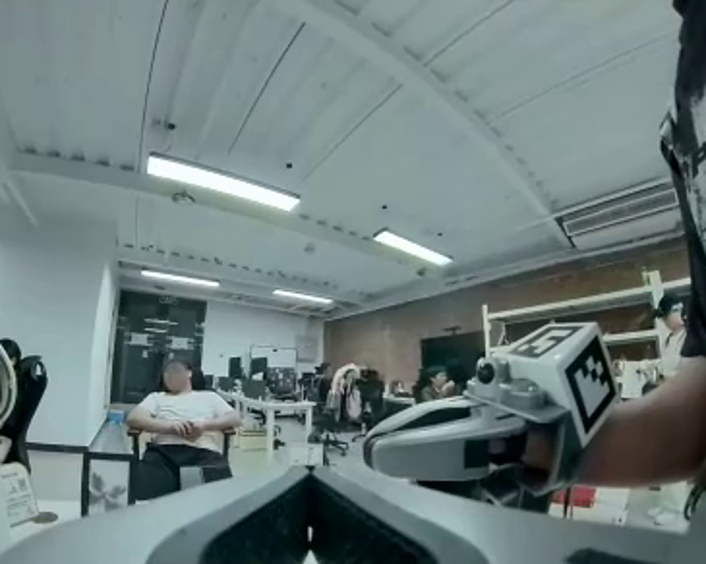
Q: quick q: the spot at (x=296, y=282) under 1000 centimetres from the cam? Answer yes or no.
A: Yes
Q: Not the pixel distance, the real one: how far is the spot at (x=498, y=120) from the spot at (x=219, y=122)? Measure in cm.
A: 208 centimetres
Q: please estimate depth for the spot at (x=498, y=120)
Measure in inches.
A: 81 inches
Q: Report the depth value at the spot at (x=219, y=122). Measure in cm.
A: 197 centimetres
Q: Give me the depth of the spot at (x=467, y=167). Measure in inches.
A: 102 inches
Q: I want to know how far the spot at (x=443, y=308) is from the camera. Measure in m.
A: 4.83 metres
